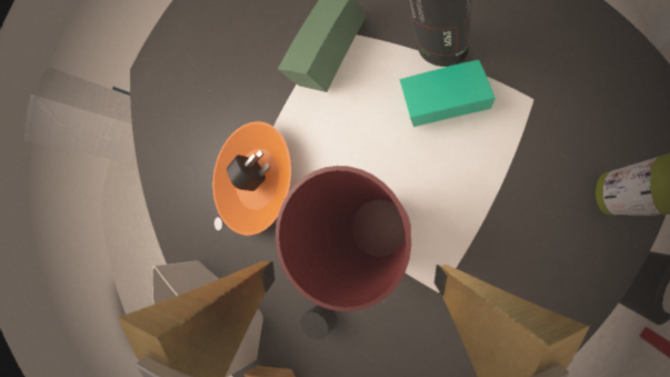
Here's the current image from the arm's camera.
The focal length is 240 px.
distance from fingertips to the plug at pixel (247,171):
19.2 cm
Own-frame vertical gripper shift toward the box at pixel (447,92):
up
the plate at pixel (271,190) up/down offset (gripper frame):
3.0 cm up
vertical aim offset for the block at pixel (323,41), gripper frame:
20.0 cm up
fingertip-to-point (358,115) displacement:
0.3 cm to the right, then 11.8 cm up, then 14.1 cm forward
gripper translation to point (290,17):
11.1 cm to the left, then 31.5 cm up, then 22.4 cm forward
